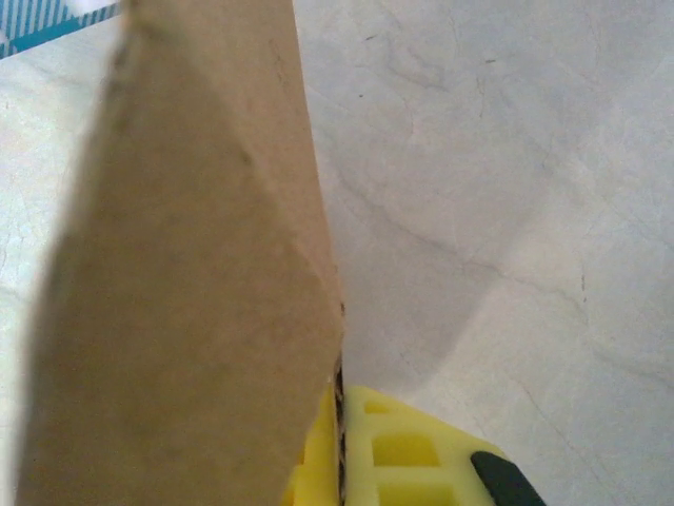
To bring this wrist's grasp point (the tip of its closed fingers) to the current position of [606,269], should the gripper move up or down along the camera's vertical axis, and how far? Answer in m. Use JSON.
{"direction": "up", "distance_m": 0.026}

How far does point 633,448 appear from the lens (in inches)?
7.83

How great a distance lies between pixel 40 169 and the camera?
371 mm

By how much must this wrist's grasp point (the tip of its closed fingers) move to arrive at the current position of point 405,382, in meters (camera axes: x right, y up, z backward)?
(0.040, -0.036, -0.138)

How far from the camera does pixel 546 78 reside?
0.331 metres

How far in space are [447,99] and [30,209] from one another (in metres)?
0.362

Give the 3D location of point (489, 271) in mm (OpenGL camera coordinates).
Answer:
(97, -11, -256)

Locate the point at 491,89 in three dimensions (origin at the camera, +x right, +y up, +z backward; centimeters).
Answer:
(12.9, 13.4, -33.4)

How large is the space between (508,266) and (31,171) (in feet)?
1.341

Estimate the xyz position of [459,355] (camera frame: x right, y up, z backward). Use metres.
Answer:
(0.072, -0.057, -0.234)

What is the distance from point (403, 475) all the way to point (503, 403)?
0.598 ft

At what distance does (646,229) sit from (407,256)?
147 mm

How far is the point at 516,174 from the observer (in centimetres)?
28.9

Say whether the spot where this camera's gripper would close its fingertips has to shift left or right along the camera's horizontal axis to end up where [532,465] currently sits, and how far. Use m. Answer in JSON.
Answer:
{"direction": "right", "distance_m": 0.097}

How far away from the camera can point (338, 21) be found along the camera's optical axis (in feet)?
1.359

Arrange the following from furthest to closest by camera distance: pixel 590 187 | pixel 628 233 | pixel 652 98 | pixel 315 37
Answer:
pixel 315 37
pixel 652 98
pixel 590 187
pixel 628 233

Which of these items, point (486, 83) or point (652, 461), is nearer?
point (652, 461)

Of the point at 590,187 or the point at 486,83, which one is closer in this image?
the point at 590,187

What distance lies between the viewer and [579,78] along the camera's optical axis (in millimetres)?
325

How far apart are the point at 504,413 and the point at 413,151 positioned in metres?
0.191

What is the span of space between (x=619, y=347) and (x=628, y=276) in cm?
4.5

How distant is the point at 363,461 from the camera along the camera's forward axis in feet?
0.204

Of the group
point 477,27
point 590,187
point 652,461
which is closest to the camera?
point 652,461

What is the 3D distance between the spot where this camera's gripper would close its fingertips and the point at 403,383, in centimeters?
14.8

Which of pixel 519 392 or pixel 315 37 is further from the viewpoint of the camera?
pixel 315 37

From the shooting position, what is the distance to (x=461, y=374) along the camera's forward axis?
0.749ft

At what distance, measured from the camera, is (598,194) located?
0.271 metres
